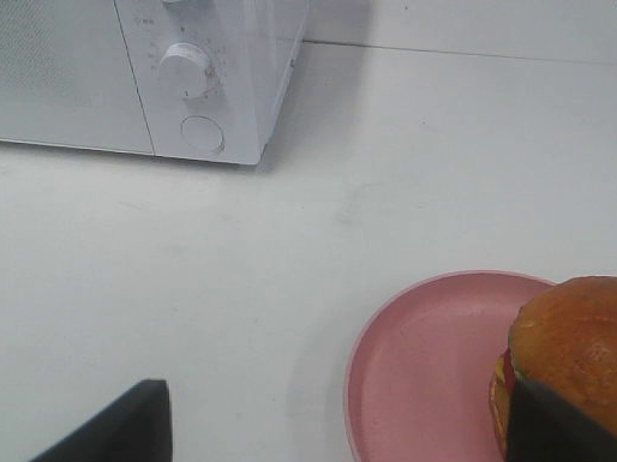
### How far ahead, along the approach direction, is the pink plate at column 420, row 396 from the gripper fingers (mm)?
230

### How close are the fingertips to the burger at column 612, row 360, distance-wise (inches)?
7.7

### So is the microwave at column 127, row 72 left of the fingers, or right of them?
left

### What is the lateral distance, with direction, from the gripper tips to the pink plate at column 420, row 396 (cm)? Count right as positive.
5.6

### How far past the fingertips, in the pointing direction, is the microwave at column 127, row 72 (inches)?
15.4

